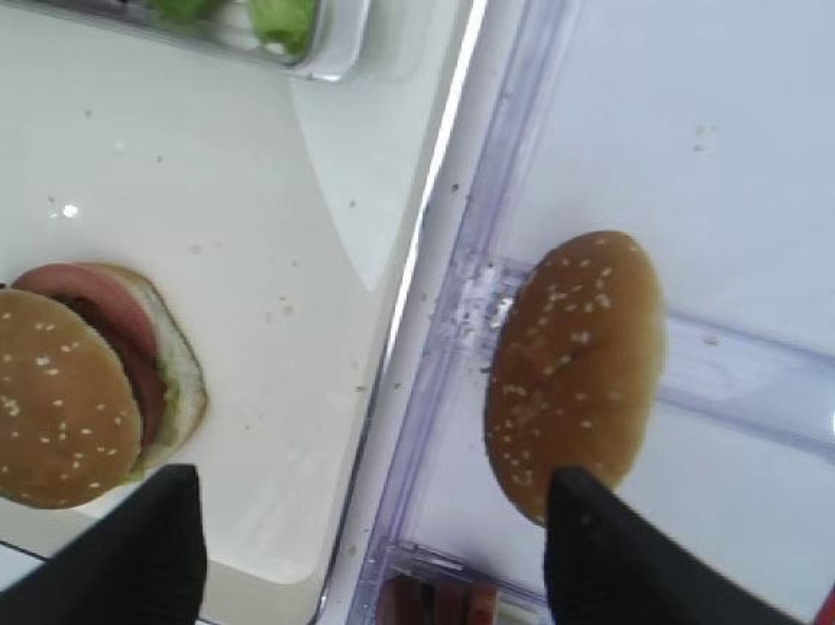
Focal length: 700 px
**Homework: in the wrist camera image, how far above or below the gripper axis is the sesame bun seen at (579, 358)?**
0.001 meters up

**Looking down the gripper's axis, how far ahead of the tips is the sesame bun seen at (579, 358)?**
0.064 meters

**Looking at the image, does the sesame bun seen at (579, 358) sit to the right of the end effector? Write 1 for yes and 0 for no.**
1

